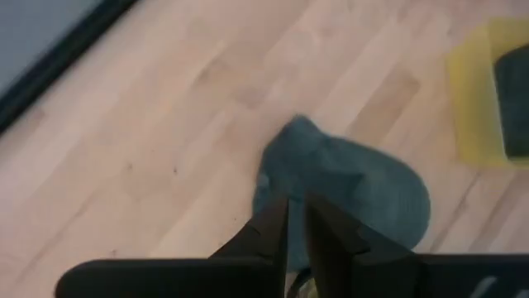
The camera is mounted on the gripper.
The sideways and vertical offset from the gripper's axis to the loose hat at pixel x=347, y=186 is 8 cm right and 8 cm down.
